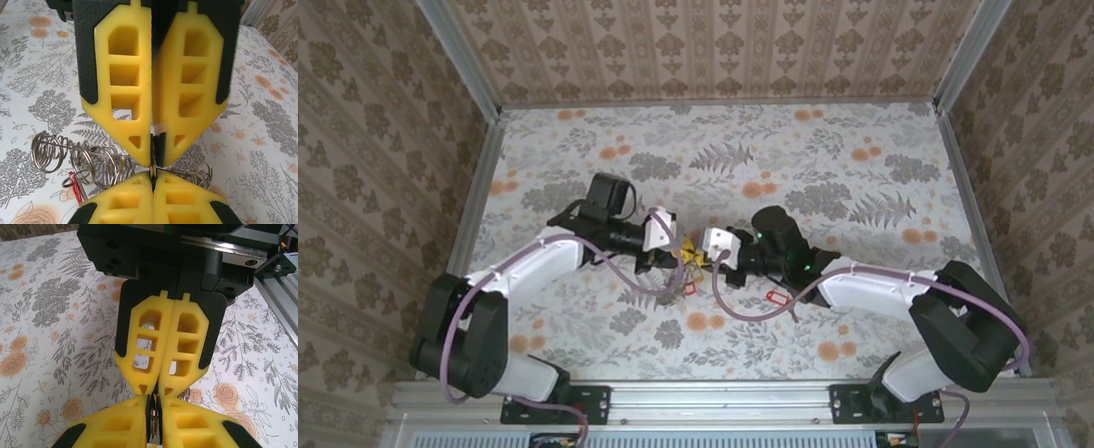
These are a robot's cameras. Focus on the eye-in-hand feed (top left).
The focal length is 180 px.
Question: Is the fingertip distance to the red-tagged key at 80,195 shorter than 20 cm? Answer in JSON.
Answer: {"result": true}

